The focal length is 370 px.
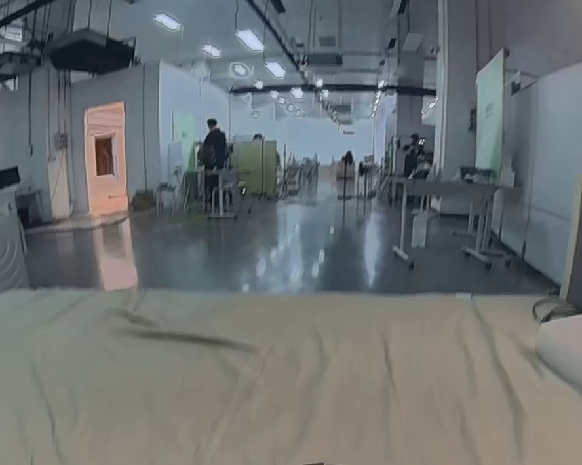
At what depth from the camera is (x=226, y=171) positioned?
616.9cm

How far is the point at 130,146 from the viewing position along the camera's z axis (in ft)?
22.988

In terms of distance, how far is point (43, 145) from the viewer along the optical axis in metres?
6.372

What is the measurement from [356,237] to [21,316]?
12.063 feet

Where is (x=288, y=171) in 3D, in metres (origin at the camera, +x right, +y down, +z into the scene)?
(-0.060, -1.102, 6.757)

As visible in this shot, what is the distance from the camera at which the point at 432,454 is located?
1.306 ft

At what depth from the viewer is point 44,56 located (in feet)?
18.447

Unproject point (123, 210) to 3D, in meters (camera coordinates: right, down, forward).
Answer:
(-3.369, -0.552, 7.165)

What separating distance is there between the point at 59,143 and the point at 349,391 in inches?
320.94

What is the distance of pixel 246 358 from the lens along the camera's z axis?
668 mm

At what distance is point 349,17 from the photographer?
6979 millimetres

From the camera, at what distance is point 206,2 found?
6.353 meters

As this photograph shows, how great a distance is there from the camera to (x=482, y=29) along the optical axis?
505.3cm

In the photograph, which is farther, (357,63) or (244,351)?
(357,63)

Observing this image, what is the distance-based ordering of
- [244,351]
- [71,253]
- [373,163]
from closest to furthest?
[244,351] < [71,253] < [373,163]

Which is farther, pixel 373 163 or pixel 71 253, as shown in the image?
pixel 373 163

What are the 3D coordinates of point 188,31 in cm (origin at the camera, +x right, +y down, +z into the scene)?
(-210.2, -419.1, 693.2)

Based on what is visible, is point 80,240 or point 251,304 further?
point 80,240

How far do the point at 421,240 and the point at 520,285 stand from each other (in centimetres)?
125.2

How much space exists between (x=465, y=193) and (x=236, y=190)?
4.016 m

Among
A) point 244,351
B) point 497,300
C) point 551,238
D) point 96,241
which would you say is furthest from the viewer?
point 96,241

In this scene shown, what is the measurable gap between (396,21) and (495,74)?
12.967 feet

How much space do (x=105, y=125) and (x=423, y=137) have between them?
6249 millimetres
